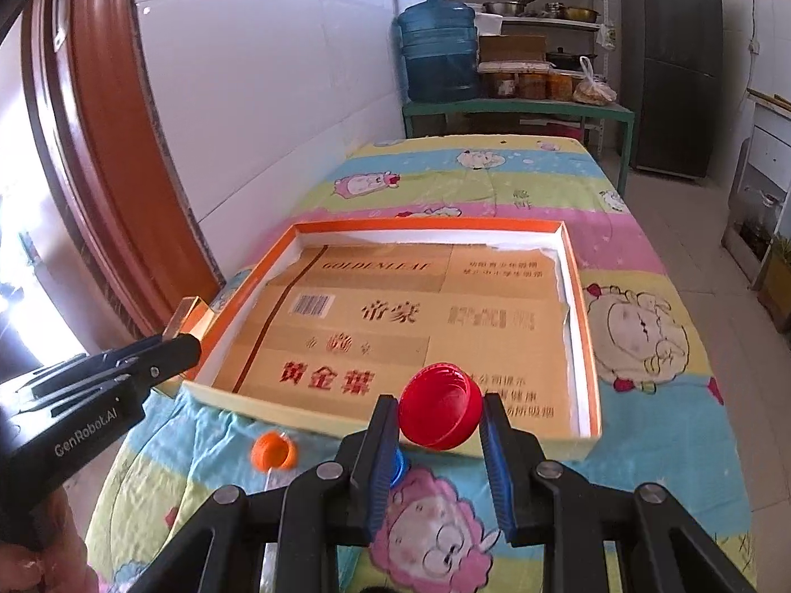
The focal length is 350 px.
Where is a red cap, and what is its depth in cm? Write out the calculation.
Position in the image: (439, 410)
Edge pixels: (421, 445), (459, 369)
Apparent size = sqrt((459 - 421)^2 + (445 - 369)^2) = 85 px
Physical size ≈ 2.8 cm
Depth = focal length * physical size / apparent size = 350 * 2.8 / 85 = 11.5 cm
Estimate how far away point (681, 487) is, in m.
0.158
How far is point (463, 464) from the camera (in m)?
0.191
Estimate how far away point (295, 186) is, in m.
0.523
